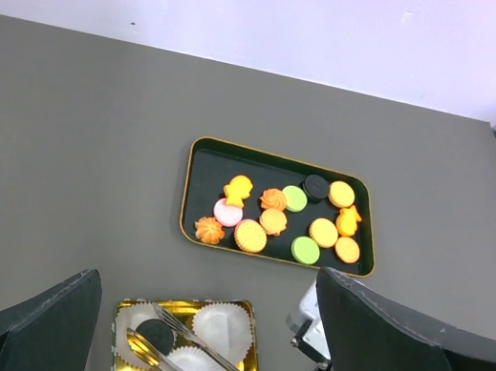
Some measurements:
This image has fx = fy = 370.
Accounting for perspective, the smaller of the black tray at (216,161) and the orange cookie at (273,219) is the orange cookie.
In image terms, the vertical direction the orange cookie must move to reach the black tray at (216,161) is up.
